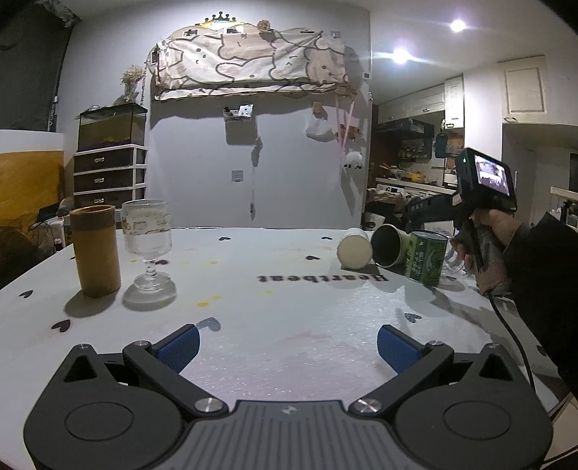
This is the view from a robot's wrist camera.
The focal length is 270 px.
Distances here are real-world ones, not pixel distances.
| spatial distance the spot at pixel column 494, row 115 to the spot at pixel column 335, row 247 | 1.837 meters |
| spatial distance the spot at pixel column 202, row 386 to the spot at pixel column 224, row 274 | 0.244 meters |
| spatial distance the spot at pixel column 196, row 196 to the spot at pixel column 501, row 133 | 2.022 meters |
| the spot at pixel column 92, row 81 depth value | 0.906 meters |
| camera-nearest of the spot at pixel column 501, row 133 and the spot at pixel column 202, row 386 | The spot at pixel column 202, row 386 |
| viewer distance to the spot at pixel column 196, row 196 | 1.249 meters |
